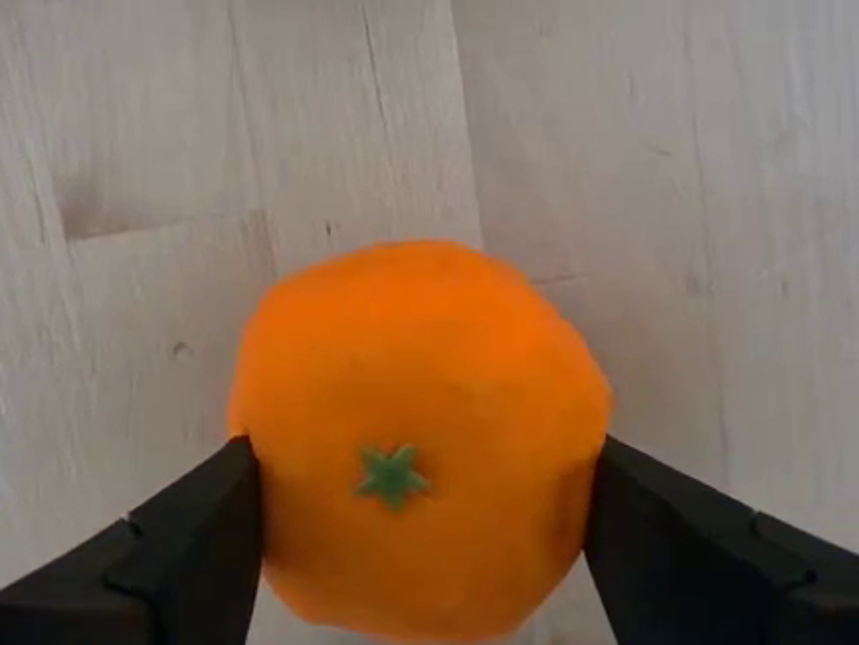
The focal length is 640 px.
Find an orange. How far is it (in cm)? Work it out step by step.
Location: (418, 434)
Edges: (369, 633), (455, 243)
Apparent size = sqrt((455 - 369)^2 + (633 - 243)^2) = 399 px
Actual size: about 6.3 cm
Distance = focal length * actual size / apparent size = 640 * 6.3 / 399 = 10.1 cm
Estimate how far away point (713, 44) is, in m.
0.12
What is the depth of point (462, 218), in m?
0.13
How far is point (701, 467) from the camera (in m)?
0.13
